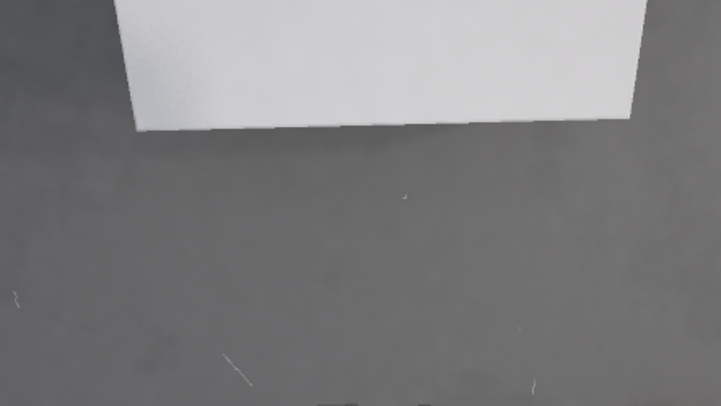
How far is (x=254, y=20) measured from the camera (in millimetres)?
153

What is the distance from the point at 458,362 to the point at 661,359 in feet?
0.301

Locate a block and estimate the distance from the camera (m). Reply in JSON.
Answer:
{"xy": [378, 30], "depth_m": 0.154}

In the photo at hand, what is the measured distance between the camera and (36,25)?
200 millimetres

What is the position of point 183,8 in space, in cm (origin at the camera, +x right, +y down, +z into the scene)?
(-4.7, -5.1, 15.2)

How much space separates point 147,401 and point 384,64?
0.188 metres

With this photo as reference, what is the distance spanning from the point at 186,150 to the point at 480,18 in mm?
119

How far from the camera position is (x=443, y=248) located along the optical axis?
0.744ft

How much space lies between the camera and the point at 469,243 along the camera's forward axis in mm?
226

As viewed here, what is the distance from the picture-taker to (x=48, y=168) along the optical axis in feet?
0.706

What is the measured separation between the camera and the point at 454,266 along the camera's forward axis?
22.9 centimetres

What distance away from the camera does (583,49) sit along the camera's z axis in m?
0.156

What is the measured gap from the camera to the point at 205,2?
152 mm

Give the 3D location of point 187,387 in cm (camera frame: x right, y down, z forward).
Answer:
(-7.7, 8.2, 24.6)
